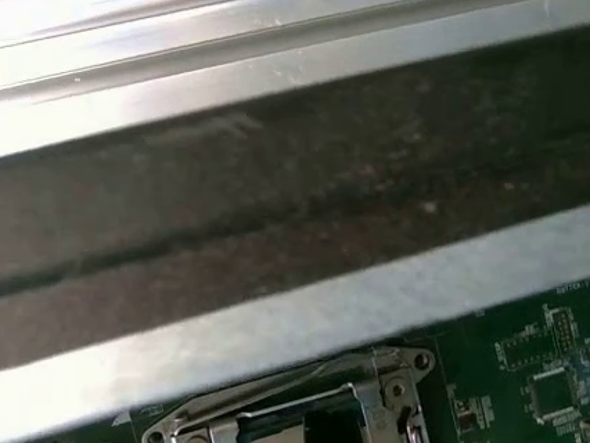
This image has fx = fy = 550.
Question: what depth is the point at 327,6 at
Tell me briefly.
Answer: Around 21.3 cm.

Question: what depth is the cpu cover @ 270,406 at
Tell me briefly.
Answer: Around 18.3 cm.

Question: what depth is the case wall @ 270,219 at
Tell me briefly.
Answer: Around 3.7 cm.

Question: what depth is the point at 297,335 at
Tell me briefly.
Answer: Around 3.8 cm.

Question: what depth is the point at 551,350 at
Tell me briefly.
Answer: Around 19.9 cm.

